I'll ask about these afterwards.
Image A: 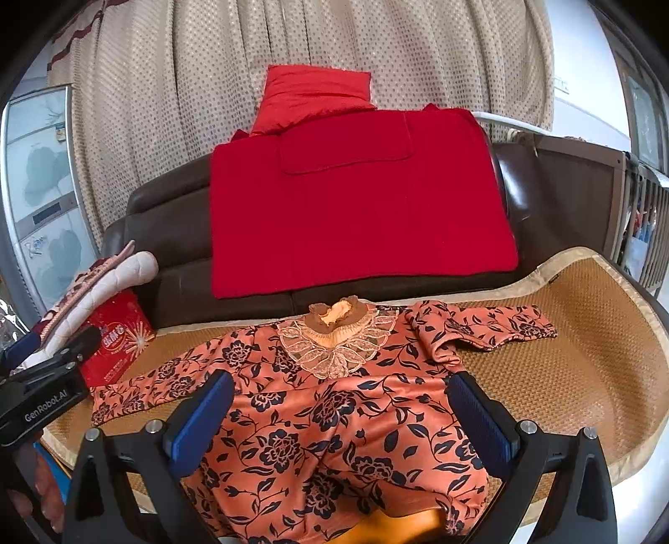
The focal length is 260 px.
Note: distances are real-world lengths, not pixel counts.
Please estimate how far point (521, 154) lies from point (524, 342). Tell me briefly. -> About 0.737 metres, straight-line.
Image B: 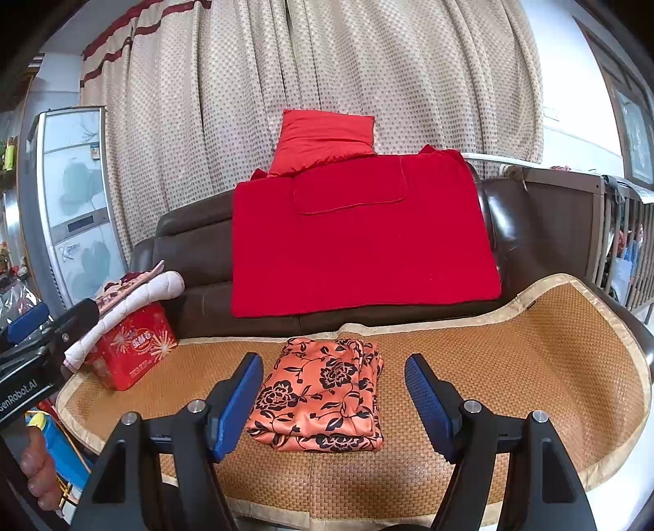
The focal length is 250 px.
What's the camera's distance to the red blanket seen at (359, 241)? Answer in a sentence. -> The depth is 0.755 metres.
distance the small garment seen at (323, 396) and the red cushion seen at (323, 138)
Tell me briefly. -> Approximately 0.909 metres.
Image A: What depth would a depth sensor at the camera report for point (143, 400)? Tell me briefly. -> 0.395 metres from the camera.
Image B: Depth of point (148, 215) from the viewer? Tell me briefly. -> 1.081 metres from the camera.
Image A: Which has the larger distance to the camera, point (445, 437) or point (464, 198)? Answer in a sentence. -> Point (464, 198) is further.
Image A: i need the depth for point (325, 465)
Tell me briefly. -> Depth: 0.275 metres.
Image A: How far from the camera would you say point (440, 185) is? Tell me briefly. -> About 0.621 metres.
